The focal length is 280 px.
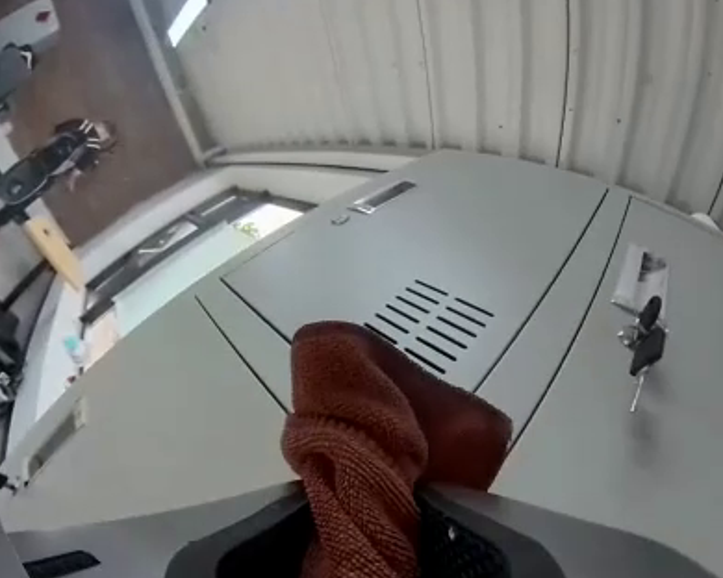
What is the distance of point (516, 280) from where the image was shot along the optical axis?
0.581 ft

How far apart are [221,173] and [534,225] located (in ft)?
13.642

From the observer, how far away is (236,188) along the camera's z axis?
3680mm

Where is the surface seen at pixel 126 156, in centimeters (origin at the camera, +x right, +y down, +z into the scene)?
(-319.3, -198.7, 317.1)

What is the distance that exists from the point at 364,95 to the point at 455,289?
2160 mm

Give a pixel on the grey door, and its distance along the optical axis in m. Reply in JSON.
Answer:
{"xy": [314, 312], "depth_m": 0.191}

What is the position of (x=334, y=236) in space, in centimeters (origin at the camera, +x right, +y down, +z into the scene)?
(-2.6, -5.2, 27.8)

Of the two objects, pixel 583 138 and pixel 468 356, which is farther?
pixel 583 138

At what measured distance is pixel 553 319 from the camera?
145 millimetres

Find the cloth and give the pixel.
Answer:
(366, 486)

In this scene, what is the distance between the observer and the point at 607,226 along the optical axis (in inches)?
8.46

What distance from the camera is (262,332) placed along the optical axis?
18.6 cm

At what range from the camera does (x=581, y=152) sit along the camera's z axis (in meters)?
1.052

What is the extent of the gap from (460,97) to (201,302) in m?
1.684

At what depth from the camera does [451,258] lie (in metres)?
0.210

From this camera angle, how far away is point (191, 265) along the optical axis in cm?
214.4

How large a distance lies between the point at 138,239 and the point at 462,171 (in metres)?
3.830

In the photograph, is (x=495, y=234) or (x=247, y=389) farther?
(x=495, y=234)

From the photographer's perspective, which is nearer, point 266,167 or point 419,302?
point 419,302
